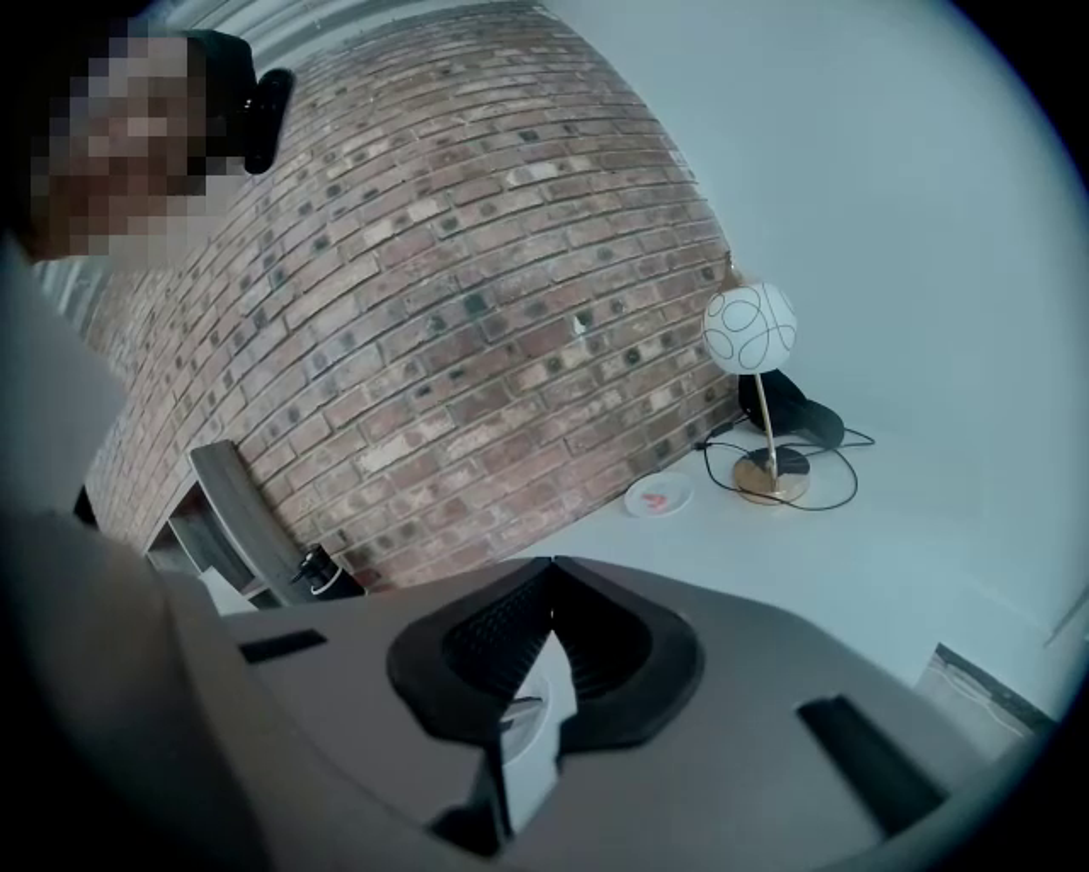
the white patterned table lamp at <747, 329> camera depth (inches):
10.1
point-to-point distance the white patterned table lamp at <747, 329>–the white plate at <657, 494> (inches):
15.2
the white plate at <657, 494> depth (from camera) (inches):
21.1
